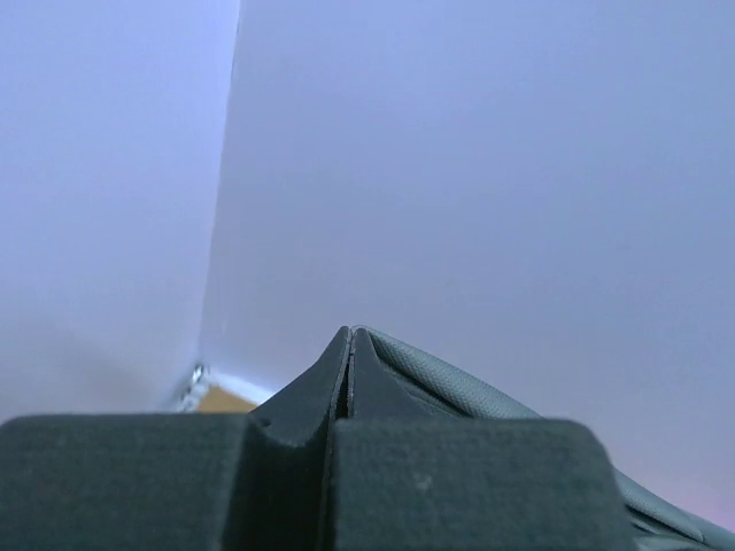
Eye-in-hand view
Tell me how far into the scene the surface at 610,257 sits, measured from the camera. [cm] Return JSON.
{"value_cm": 54.2}
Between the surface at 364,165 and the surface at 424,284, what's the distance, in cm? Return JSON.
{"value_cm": 18.1}
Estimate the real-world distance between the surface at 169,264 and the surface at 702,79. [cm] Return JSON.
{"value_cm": 61.5}
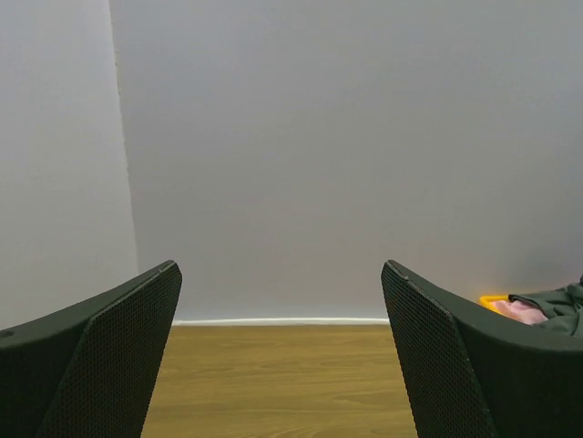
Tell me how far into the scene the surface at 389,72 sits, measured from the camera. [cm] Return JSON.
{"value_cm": 73.1}
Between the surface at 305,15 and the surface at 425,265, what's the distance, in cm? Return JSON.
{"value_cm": 61.4}
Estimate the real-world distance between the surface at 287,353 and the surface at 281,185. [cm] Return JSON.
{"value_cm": 35.8}
